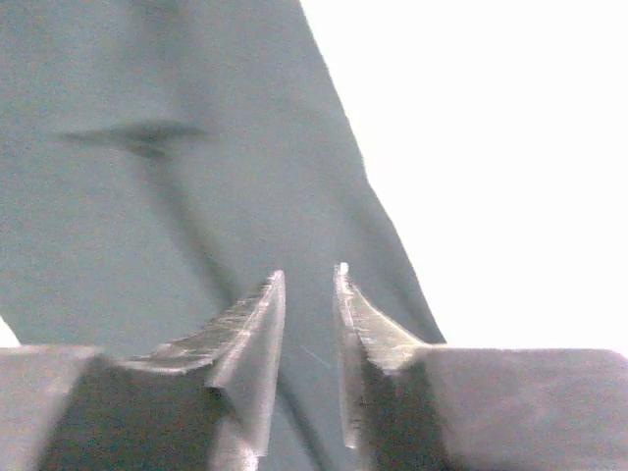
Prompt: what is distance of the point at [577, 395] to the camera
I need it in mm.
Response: It's 31 mm away.

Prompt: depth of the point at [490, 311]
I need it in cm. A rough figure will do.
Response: About 30 cm.

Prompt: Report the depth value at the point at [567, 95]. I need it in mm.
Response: Estimated at 279 mm.

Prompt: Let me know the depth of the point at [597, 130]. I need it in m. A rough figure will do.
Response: I'd estimate 0.29 m.

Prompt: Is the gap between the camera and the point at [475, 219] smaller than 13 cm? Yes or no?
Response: No.

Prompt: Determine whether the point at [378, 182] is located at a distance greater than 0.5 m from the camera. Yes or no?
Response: No.

